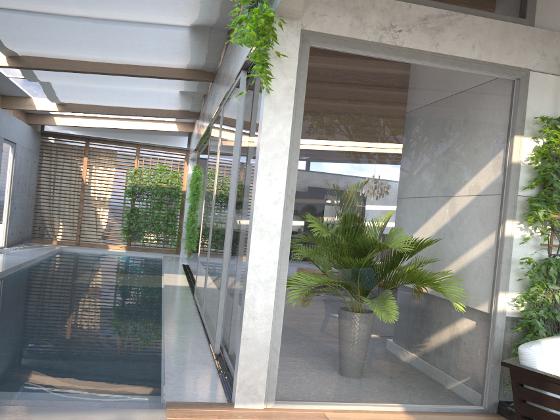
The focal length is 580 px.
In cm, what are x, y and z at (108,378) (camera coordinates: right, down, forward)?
(-137, 135, 469)

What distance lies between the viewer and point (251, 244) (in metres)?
4.01

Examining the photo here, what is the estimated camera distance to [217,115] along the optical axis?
8.05 m

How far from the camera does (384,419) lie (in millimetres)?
4024

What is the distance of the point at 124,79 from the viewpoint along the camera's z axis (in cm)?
1013

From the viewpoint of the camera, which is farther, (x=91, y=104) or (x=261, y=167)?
(x=91, y=104)

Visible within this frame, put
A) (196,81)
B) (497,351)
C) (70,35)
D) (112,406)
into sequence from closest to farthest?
1. (112,406)
2. (497,351)
3. (70,35)
4. (196,81)

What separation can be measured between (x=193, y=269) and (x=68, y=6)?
7892 millimetres

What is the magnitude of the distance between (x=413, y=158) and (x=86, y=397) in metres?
2.94

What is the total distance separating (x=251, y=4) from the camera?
437 cm

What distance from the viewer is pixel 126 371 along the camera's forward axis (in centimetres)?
494

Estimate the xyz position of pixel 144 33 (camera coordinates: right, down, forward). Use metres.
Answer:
(-1.75, -2.29, 7.65)

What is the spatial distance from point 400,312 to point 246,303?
1.16 m

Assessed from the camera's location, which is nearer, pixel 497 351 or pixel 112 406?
pixel 112 406

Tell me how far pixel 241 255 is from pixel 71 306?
365 cm

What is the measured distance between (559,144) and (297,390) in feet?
8.82

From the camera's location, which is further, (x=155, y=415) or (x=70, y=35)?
(x=70, y=35)

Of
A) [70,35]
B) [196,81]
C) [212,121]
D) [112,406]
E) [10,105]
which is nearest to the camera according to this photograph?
[112,406]

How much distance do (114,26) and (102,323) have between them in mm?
3698

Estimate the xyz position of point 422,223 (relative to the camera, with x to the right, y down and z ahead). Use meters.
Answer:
(1.06, 0.10, 4.32)

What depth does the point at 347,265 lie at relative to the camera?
4.20 m

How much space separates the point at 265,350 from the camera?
13.2ft

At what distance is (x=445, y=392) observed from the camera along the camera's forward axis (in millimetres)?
4361
